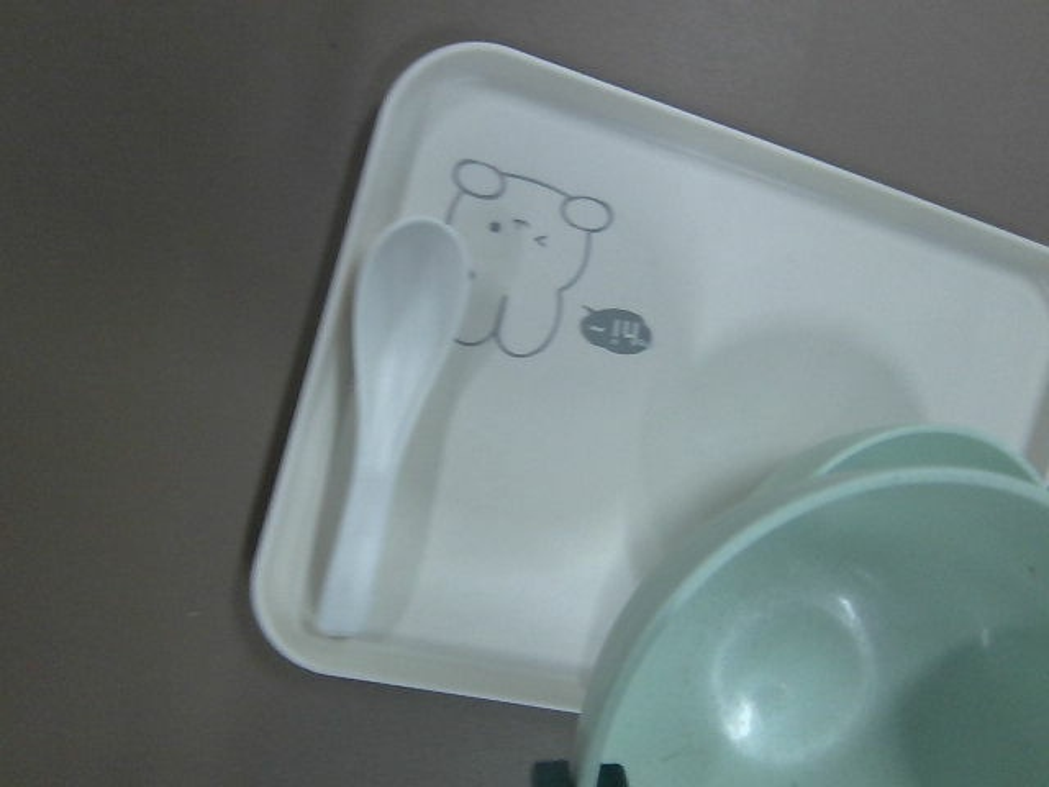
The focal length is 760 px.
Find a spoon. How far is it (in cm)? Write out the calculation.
Location: (413, 282)
Edges: (326, 633), (430, 219)
Span in pixels = √((430 - 326)² + (633 - 219)²) = 427 px
Actual span ≈ 14.4 cm
Depth = focal length · actual span / span in pixels = 760 · 14.4 / 427 = 25.6 cm
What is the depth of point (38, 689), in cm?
25.1
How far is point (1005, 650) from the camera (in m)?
0.187
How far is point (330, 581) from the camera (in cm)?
25.5
